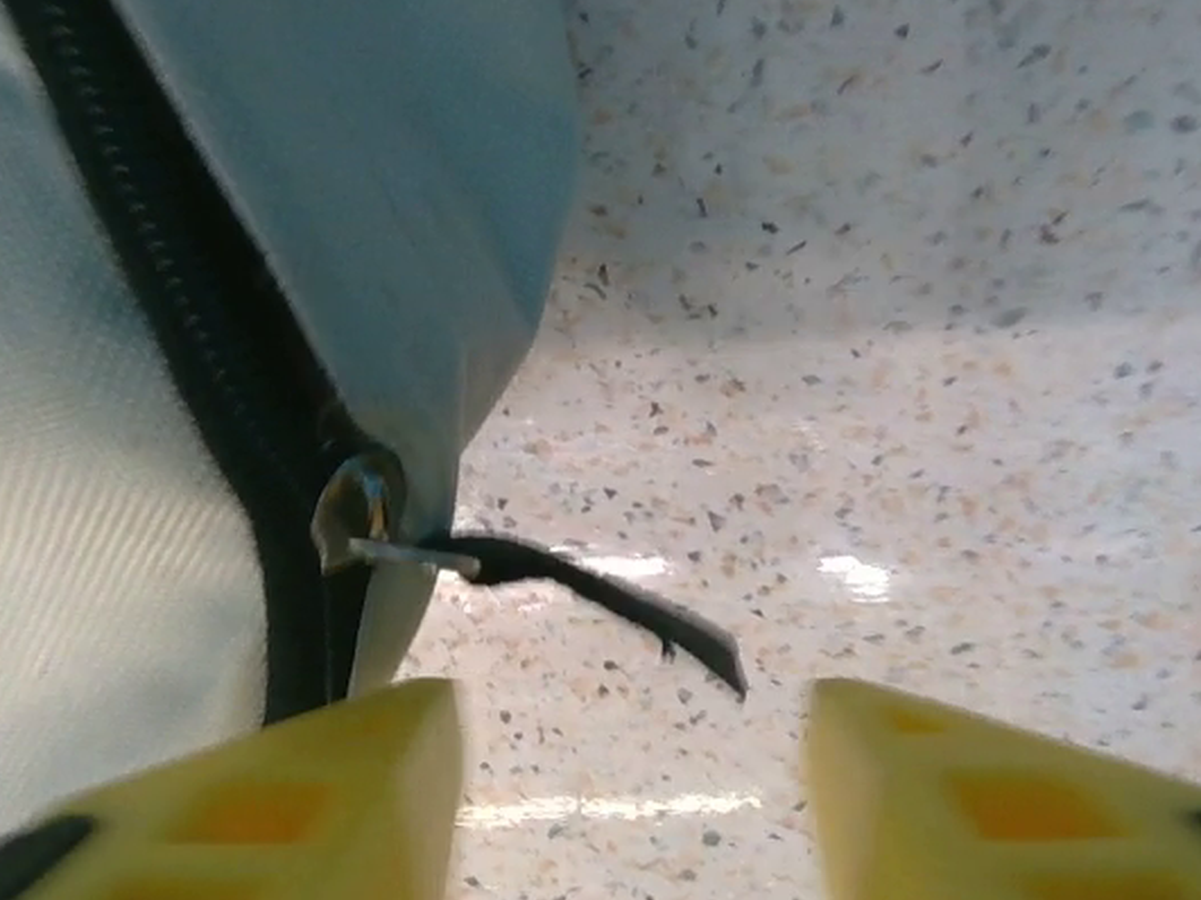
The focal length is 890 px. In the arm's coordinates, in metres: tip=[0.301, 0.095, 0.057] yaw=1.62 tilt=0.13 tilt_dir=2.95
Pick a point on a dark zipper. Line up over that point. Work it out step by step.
Dark zipper: at (188, 295)
Spot straight below the gripper: (621, 509)
Error right in the picture ≈ -0.039 m
Error up in the picture ≈ 0.047 m
Picture right, in the arm's axes = (cos(yaw), sin(yaw)) = (cos(1.62), sin(1.62)) = (-0.049, 0.999)
Picture up, in the arm's axes = (-sin(yaw), cos(yaw)) = (-0.999, -0.049)
Move = error right * picture right + error up * picture up = -0.039 * (-0.049, 0.999) + 0.047 * (-0.999, -0.049) = (-0.045, -0.041) m
Goal = tip + move = (0.301, 0.095) + (-0.045, -0.041) = (0.256, 0.054) m
Distance to move = sqrt((-0.045)^2 + (-0.041)^2) = 0.061 m
Lined up to begin with (within 0.02 m)? 0.061 >= 0.02, so no
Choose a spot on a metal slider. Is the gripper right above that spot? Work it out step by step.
Metal slider: at (360, 516)
Spot straight below the gripper: (621, 509)
Error right in the picture ≈ -0.027 m
Error up in the picture ≈ 0.022 m
Picture right, in the arm's axes = (cos(yaw), sin(yaw)) = (cos(1.62), sin(1.62)) = (-0.049, 0.999)
Picture up, in the arm's axes = (-sin(yaw), cos(yaw)) = (-0.999, -0.049)
Move = error right * picture right + error up * picture up = -0.027 * (-0.049, 0.999) + 0.022 * (-0.999, -0.049) = (-0.021, -0.028) m
Goal = tip + move = (0.301, 0.095) + (-0.021, -0.028) = (0.280, 0.067) m
Distance to move = sqrt((-0.021)^2 + (-0.028)^2) = 0.035 m
Lined up (within 0.02 m)? 0.035 >= 0.02, so no
